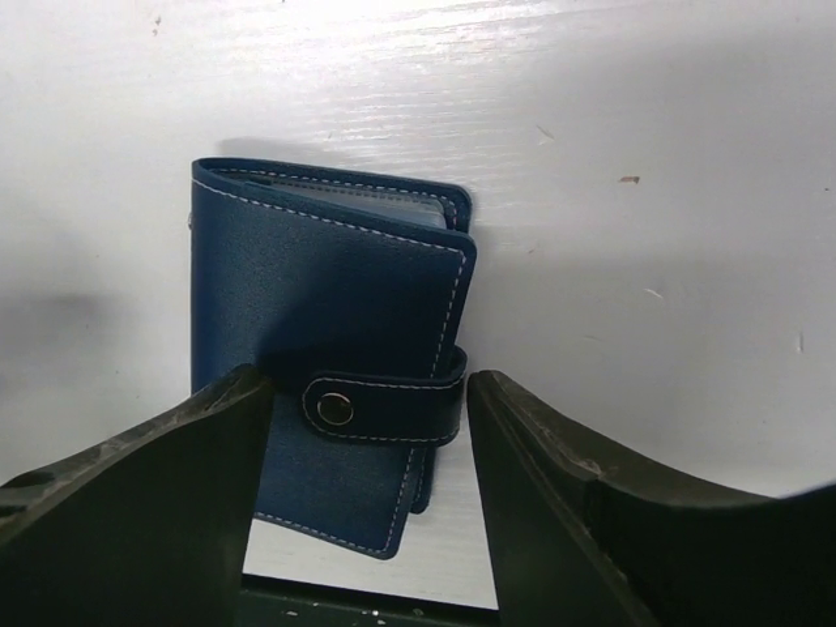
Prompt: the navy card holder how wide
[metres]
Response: 0.077

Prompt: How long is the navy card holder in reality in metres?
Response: 0.109

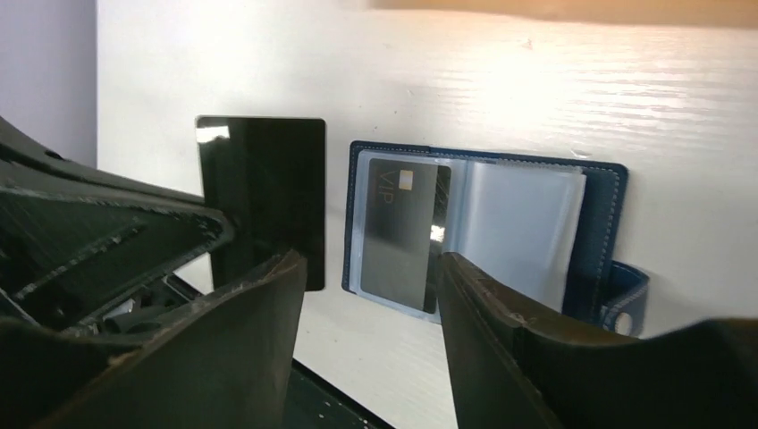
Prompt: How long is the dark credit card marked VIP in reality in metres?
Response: 0.087

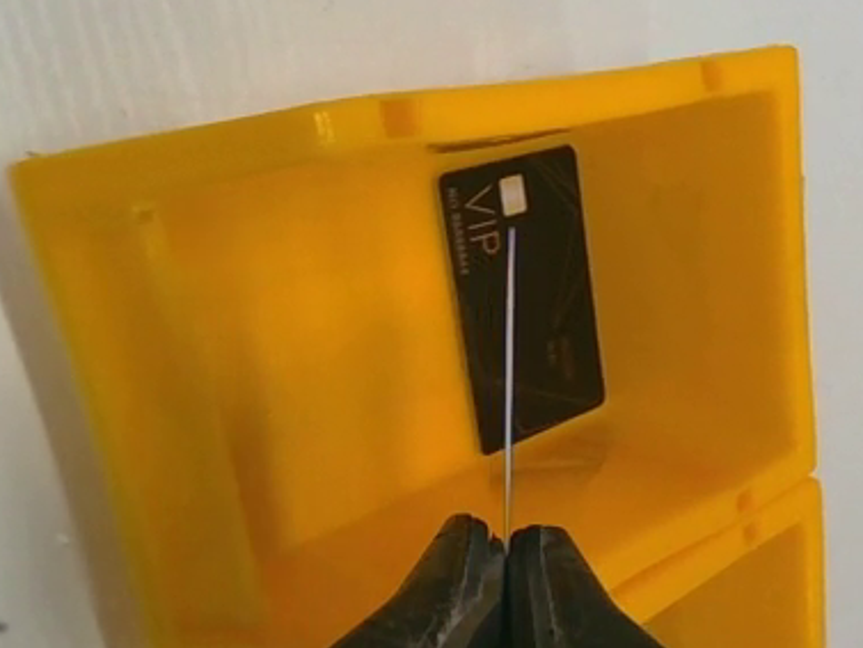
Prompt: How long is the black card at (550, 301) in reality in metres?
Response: 0.085

